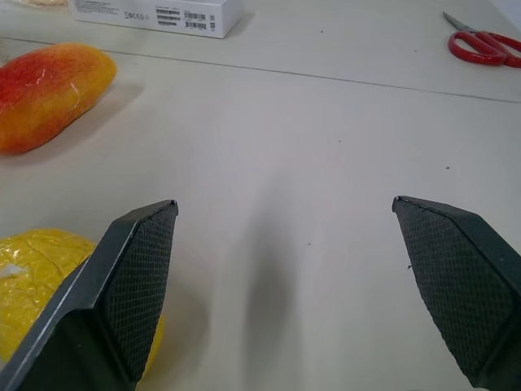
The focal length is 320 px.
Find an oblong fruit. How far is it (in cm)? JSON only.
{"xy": [51, 85], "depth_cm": 20.1}
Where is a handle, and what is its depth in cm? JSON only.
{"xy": [489, 56], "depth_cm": 32.3}
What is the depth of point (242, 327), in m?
0.14
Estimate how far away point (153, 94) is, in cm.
26.1
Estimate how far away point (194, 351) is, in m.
0.13
